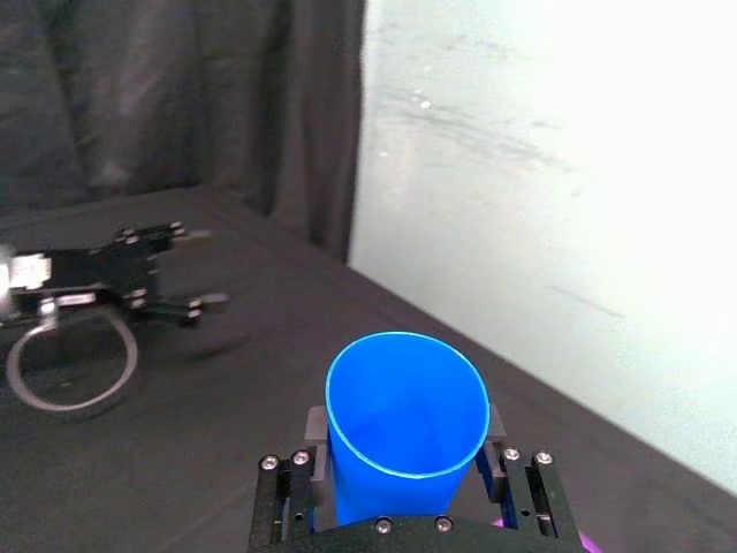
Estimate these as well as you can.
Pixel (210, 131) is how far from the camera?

About 790 mm from the camera.

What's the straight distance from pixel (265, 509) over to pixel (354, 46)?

Best guess: 854 mm.

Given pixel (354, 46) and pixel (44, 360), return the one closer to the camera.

Pixel (44, 360) is the nearer one.

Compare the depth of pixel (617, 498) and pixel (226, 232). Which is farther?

Pixel (226, 232) lies farther out.

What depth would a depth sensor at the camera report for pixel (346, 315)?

Roughly 539 mm.

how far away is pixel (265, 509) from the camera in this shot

Maybe 141 mm.

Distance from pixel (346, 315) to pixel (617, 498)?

Best guess: 320 mm.

